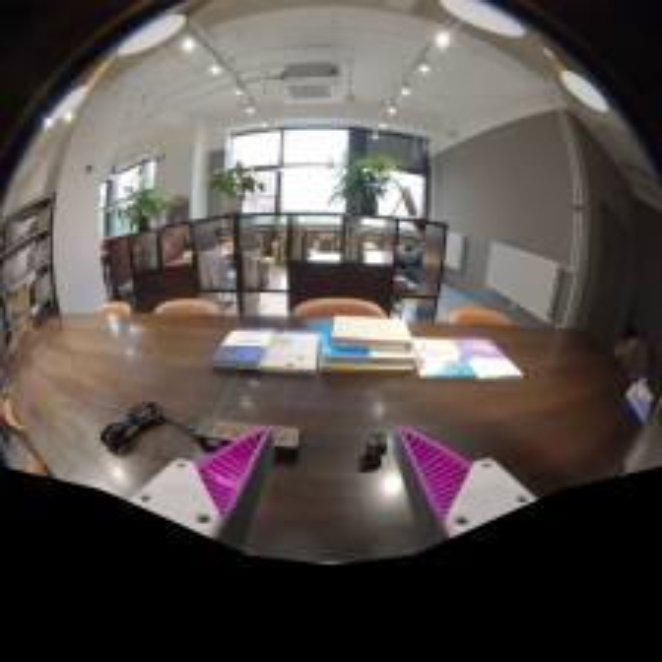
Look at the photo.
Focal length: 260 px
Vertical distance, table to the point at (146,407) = 2.7 cm.
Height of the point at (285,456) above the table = 0.0 cm.
